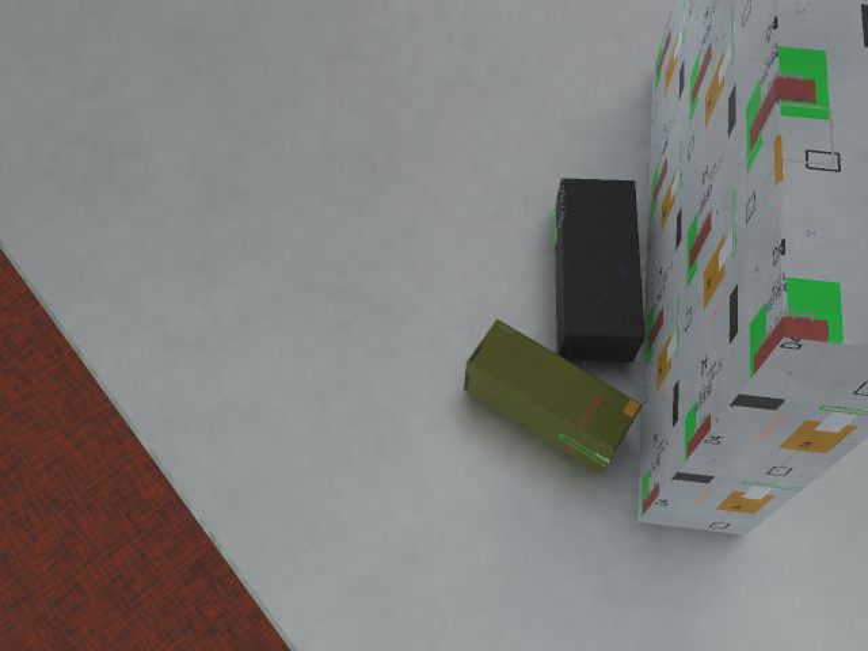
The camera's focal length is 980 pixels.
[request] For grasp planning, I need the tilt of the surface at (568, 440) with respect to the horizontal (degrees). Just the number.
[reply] 90
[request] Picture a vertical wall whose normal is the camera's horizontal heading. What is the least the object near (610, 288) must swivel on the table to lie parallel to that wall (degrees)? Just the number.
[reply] 88
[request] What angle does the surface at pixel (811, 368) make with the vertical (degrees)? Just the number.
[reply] 0
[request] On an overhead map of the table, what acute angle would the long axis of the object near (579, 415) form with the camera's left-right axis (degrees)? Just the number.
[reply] 34
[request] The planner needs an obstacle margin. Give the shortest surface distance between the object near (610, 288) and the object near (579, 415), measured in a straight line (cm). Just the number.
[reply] 1.0
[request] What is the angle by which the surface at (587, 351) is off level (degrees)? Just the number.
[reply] 90
